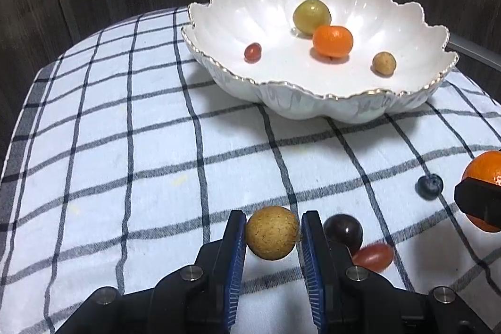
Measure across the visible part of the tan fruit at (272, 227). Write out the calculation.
Actual span ≈ 2.2 cm
Opposite edges: (272, 205), (272, 261)
Span in pixels = 261 - 205 = 56 px
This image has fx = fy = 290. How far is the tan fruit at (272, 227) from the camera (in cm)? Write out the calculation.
Distance = focal length * actual span / span in pixels = 290 * 2.2 / 56 = 11.4 cm
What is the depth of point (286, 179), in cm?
21.8
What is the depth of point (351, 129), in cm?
25.6
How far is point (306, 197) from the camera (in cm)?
20.7
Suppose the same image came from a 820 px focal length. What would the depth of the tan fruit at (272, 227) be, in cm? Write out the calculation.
Distance = focal length * actual span / span in pixels = 820 * 2.2 / 56 = 32.2 cm
